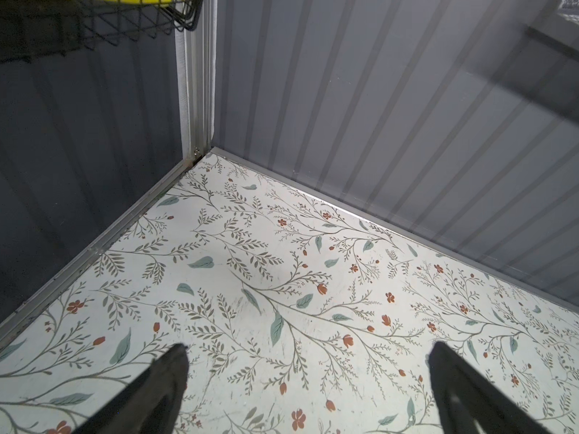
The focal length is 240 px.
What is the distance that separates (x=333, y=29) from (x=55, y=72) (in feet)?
1.077

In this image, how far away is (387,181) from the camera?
0.471 meters

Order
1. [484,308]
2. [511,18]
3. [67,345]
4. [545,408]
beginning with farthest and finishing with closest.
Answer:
[484,308] → [545,408] → [511,18] → [67,345]

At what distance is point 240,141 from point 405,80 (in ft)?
1.061

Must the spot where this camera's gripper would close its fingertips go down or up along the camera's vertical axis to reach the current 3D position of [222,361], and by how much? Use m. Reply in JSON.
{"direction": "down", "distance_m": 0.099}

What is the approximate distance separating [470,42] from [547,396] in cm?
49.5

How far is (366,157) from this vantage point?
1.492 ft

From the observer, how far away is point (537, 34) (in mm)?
283

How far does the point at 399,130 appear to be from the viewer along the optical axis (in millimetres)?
405

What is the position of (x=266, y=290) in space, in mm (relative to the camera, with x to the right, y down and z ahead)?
(-30, 95, 340)

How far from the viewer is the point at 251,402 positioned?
0.259 metres

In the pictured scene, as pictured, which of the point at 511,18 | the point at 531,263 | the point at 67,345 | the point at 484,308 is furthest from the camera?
the point at 531,263

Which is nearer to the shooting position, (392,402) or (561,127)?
(392,402)

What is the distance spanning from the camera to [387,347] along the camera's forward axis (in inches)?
12.95

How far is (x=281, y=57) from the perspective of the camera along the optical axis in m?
0.395

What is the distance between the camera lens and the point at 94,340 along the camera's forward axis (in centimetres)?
26.4

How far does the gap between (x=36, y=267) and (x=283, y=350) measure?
11.96 inches

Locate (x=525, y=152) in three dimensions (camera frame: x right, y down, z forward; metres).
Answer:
(0.381, -0.098, 0.363)

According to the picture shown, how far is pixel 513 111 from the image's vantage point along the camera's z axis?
33.7 cm

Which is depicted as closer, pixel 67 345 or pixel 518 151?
pixel 67 345

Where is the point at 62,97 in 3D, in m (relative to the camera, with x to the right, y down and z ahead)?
(-0.229, -0.113, 0.266)

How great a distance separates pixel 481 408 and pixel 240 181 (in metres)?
0.439

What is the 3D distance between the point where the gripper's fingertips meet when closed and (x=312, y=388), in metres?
0.229

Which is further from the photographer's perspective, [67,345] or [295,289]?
[295,289]

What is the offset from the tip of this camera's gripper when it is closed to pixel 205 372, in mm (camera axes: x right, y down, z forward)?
(-95, 104, 174)

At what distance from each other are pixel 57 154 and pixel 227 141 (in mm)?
288

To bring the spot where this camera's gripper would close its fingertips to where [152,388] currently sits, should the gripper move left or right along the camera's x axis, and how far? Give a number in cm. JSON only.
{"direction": "left", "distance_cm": 4.8}
